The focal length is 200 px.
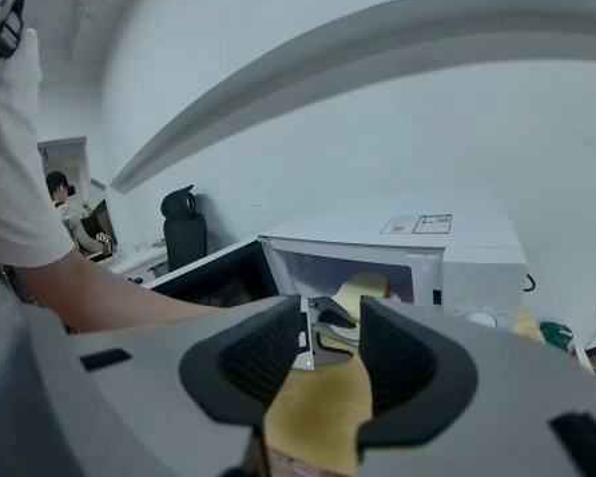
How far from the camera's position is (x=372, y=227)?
289 millimetres

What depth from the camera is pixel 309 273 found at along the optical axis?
53.6 centimetres

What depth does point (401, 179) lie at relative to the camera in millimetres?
560

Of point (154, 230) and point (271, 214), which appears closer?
point (271, 214)

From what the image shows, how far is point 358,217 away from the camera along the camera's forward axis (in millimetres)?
354

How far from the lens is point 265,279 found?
1.480 ft

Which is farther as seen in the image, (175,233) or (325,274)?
(175,233)

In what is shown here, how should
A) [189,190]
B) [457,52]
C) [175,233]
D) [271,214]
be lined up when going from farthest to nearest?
1. [175,233]
2. [189,190]
3. [271,214]
4. [457,52]

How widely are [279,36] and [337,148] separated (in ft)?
1.342

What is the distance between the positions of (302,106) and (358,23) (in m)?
0.336

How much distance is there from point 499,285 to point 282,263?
0.382 meters

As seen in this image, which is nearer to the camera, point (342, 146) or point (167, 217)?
point (342, 146)

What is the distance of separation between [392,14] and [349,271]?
2.377 feet

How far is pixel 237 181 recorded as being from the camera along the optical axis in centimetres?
93.4

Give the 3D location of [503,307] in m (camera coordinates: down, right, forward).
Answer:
(0.079, 0.190, 0.136)

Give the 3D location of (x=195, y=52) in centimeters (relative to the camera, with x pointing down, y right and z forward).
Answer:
(-75.3, -47.6, 60.7)

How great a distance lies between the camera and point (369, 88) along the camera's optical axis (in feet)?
1.611

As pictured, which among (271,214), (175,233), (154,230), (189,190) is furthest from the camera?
(154,230)

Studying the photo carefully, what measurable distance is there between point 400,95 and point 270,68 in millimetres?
461

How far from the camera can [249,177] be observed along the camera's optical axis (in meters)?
0.883

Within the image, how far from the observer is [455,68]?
339 mm

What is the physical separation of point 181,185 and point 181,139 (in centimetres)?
29.4

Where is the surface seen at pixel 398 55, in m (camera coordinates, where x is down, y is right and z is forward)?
(-0.543, 0.292, 0.401)
